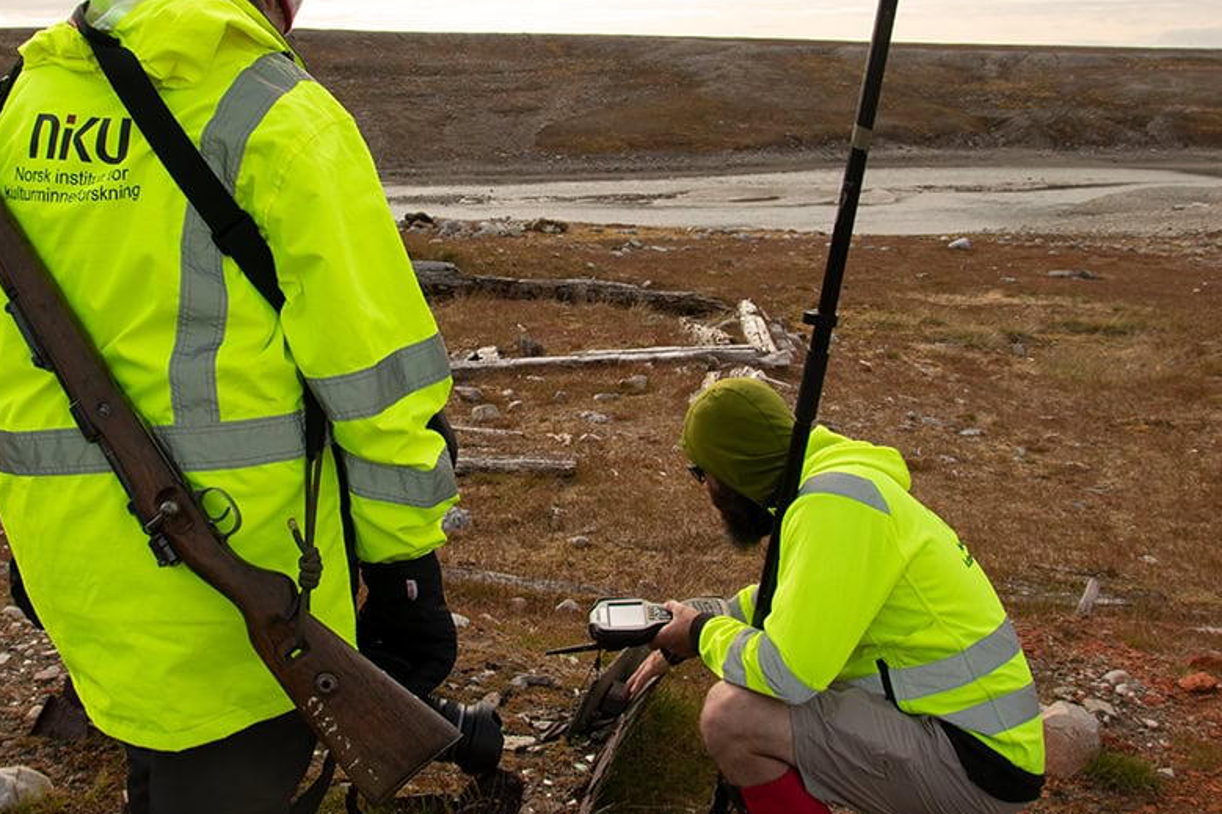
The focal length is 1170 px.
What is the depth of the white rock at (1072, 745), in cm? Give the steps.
Edge pixels: (1070, 702), (1070, 779)
Actual size ≈ 28.9 cm
Apparent size = 779 - 702 = 77 px
Distance from the camera = focal length · actual size / apparent size = 1170 · 28.9 / 77 = 439.1 cm
